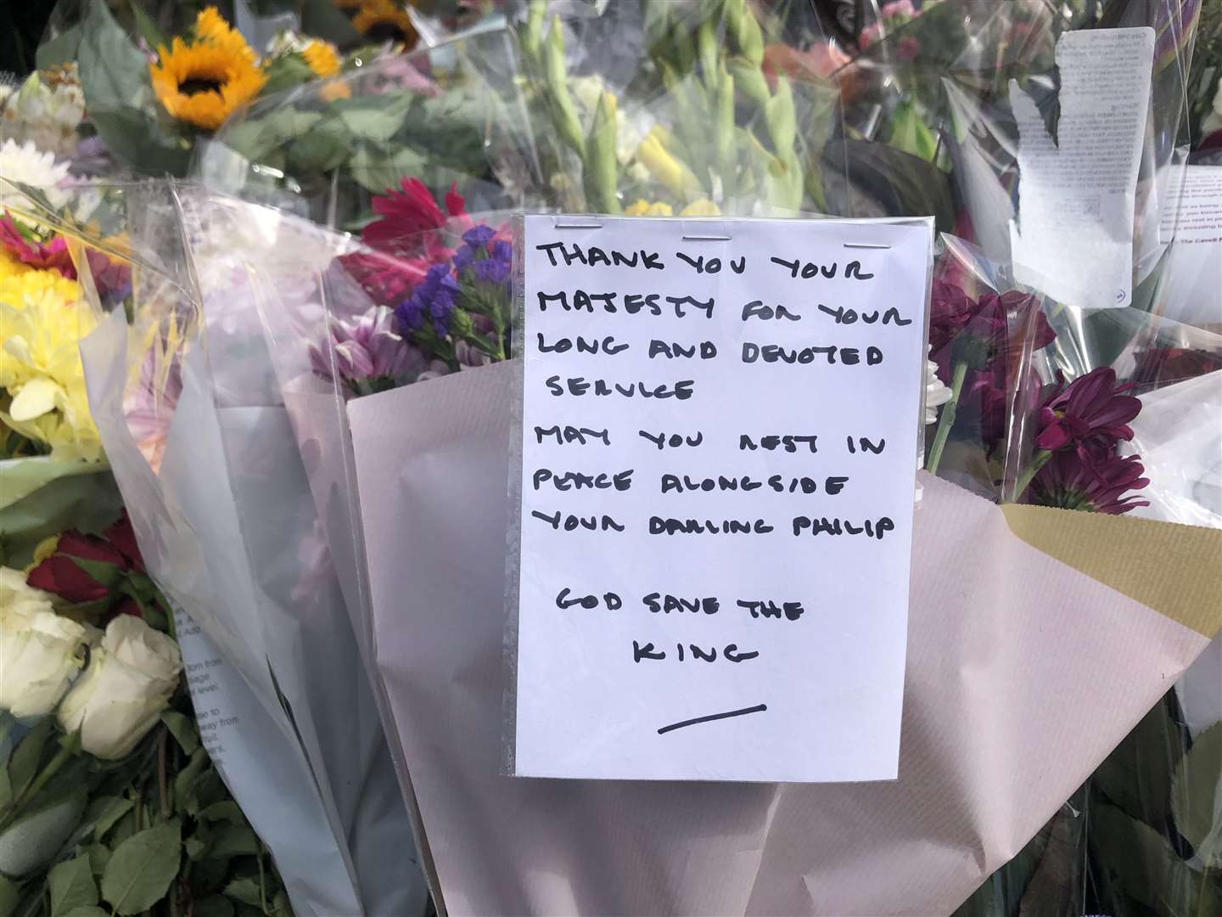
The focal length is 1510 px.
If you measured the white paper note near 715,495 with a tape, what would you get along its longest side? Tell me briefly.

My estimate is 7.9 in.

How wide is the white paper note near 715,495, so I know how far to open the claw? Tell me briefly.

I'd estimate 5.5 in.

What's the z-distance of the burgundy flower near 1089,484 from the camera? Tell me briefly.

22.5 in.

